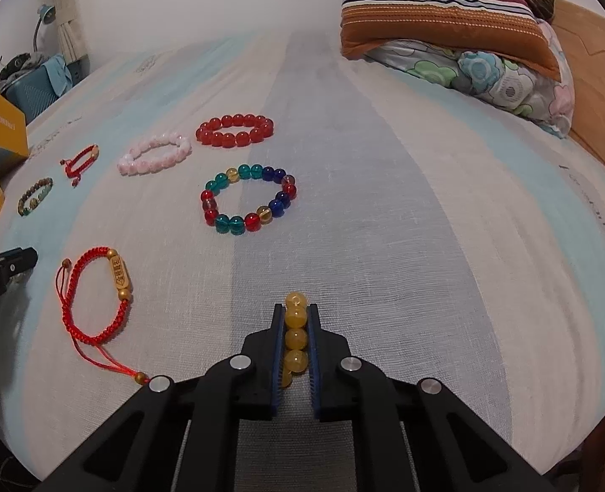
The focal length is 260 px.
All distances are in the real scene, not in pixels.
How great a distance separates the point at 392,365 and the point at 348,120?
258mm

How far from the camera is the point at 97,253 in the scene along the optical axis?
0.134 meters

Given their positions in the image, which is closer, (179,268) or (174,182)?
(179,268)

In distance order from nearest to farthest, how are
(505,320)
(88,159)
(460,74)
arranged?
1. (505,320)
2. (88,159)
3. (460,74)

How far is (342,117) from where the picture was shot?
10.85 inches

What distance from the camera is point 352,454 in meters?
0.080

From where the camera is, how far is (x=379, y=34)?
1.752 feet

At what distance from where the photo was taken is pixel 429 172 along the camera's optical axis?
0.207 metres

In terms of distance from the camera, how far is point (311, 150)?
0.217 m

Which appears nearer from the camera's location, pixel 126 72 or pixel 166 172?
pixel 166 172

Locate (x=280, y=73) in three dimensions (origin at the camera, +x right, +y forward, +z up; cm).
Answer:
(-4.6, 46.2, 36.7)

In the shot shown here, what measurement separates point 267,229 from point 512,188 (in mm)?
258

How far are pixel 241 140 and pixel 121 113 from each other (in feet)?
1.106

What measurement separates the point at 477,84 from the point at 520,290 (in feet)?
2.161

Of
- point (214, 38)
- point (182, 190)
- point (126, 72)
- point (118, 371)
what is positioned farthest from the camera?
point (214, 38)

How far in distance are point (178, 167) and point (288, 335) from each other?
0.567ft

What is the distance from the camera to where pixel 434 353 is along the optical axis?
10.9 centimetres

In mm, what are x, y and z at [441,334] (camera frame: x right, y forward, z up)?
(72, 115, -46)

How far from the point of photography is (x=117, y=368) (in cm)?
9.4

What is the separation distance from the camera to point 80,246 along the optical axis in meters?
0.141

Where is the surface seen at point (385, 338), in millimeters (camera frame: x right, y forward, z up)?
(40, 115, -44)

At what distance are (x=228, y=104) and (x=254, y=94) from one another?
52 millimetres

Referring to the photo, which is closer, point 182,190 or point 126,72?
point 182,190
